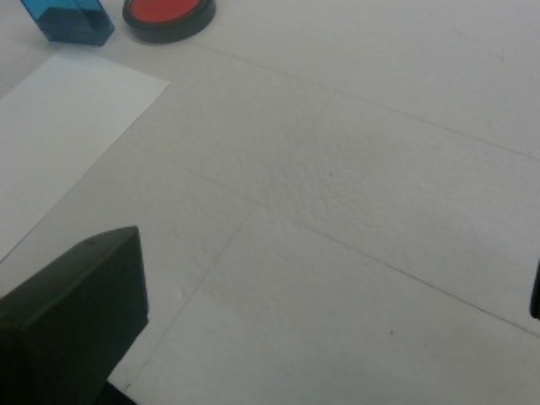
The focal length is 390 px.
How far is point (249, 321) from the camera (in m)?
0.18
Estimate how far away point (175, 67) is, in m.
0.27
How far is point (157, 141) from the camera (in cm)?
24.0
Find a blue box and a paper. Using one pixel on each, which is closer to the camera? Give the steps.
Blue box: pixel (72, 22), depth ≈ 28.0 cm
Paper: pixel (0, 173), depth ≈ 23.9 cm
Compare the depths: 23.9 < 28.0
Closer: paper
